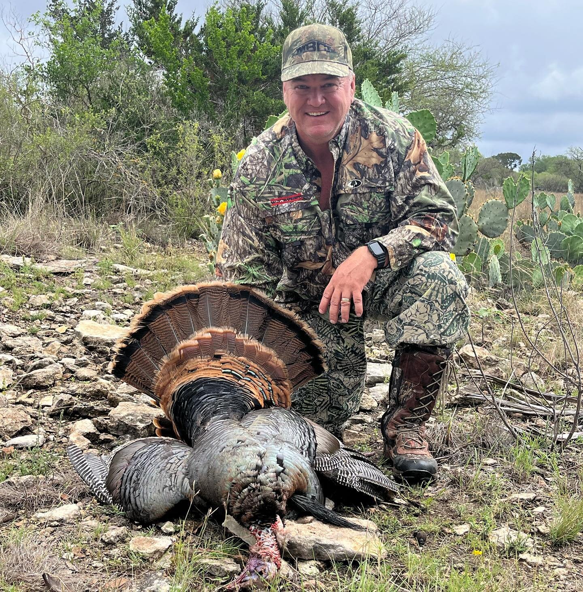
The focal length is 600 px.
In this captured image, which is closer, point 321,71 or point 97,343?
point 321,71

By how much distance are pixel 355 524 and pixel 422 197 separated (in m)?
1.73

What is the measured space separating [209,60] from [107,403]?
38.4 feet

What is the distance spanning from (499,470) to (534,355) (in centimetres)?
190

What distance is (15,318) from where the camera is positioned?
501 centimetres

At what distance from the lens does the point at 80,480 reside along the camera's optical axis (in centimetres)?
287

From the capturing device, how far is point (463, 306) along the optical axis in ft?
10.5

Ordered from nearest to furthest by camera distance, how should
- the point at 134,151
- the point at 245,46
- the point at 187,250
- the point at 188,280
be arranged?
the point at 188,280 < the point at 187,250 < the point at 134,151 < the point at 245,46

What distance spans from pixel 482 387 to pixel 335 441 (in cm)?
163

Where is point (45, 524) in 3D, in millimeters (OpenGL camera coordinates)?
(-1024, -953, -2512)

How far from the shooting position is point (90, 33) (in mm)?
10984

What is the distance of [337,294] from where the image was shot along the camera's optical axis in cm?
311

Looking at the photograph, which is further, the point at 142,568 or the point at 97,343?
the point at 97,343

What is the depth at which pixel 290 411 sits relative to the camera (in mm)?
2814

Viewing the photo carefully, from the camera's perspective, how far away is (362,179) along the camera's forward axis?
3359 mm

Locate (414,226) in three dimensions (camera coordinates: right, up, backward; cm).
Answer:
(66, 37, -322)

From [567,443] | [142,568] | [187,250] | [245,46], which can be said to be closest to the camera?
[142,568]

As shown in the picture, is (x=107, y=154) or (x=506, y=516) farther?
(x=107, y=154)

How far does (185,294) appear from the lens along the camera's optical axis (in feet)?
9.96

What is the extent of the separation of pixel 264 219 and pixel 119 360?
1.15 m

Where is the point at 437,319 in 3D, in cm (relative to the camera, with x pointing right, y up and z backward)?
(76, -12, -314)

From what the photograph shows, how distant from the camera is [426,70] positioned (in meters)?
21.9

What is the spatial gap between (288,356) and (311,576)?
114 cm
